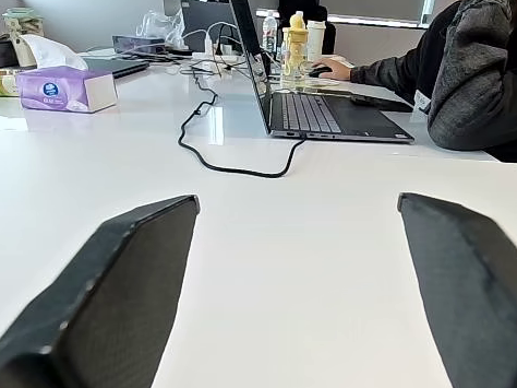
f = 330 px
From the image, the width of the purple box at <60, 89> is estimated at 0.07m.
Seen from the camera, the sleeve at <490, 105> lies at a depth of 0.50m.
